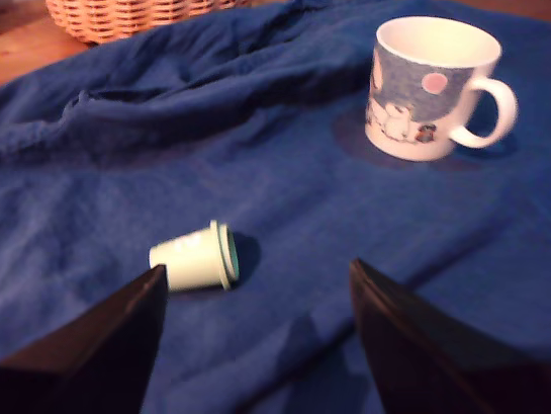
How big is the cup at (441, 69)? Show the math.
Real span ≈ 10.4 cm
Edge pixels: (441, 18), (441, 156)
Span in pixels = 156 − 18 = 138 px
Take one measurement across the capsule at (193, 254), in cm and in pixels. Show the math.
Real span ≈ 3.0 cm
Edge pixels: (185, 235), (208, 287)
Span in pixels = √((208 − 185)² + (287 − 235)²) = 57 px
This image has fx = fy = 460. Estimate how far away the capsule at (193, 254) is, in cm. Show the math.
Distance from the camera = focal length × real span / span in pixels = 460 × 3.0 / 57 = 24.2 cm
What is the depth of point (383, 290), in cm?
10.6
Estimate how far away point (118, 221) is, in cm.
28.4
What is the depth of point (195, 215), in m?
0.29
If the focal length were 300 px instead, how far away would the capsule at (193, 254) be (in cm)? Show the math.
Distance from the camera = focal length × real span / span in pixels = 300 × 3.0 / 57 = 15.8 cm
